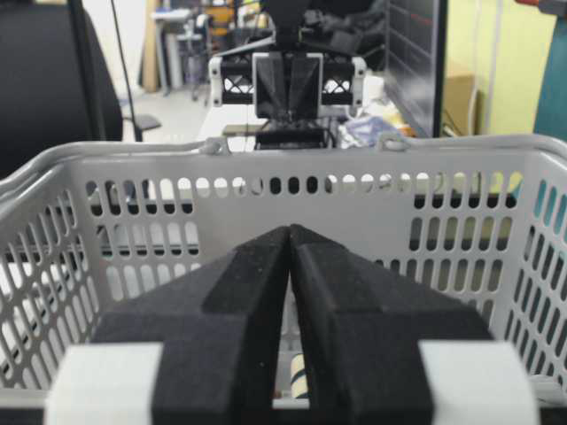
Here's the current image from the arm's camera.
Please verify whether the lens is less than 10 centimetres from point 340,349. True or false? True.
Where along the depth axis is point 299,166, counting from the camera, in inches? Depth: 18.1 inches.
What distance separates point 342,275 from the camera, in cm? That's 10.5 centimetres.
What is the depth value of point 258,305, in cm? Estimated at 9.0 centimetres.
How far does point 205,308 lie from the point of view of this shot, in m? 0.087 metres from the camera.
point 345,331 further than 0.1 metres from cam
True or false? False.
